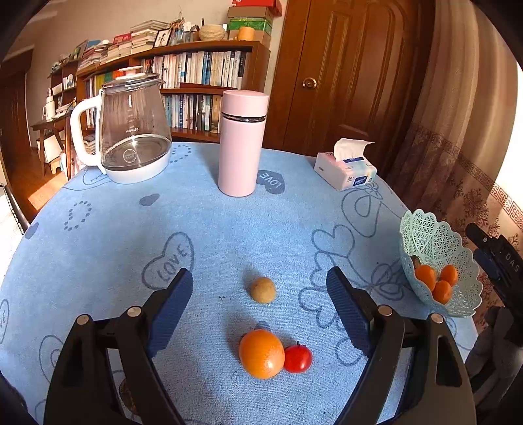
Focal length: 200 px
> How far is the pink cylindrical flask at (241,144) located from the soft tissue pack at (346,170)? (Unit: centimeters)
22.3 centimetres
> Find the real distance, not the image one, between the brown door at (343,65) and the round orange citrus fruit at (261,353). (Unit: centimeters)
121.4 centimetres
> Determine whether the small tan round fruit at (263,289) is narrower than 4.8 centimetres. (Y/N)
Y
